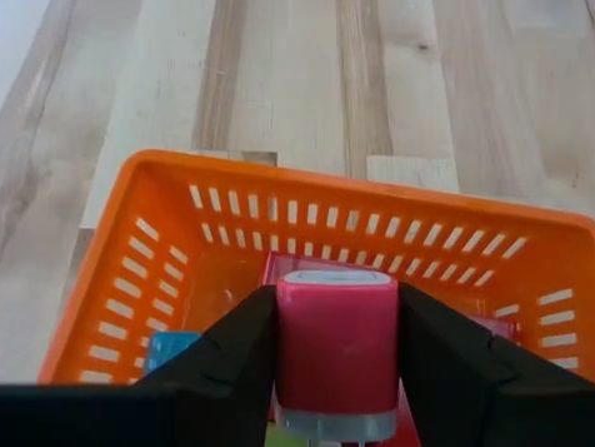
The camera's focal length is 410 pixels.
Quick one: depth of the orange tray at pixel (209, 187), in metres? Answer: The depth is 0.136 m.
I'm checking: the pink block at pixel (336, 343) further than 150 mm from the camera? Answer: no
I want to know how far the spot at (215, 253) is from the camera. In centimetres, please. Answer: I'd say 17.2 cm.
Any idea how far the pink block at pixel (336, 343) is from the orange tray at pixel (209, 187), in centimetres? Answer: Straight line: 7.3 cm.
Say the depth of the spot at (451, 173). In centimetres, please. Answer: The depth is 19.5 cm.
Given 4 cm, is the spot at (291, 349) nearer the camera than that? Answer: no
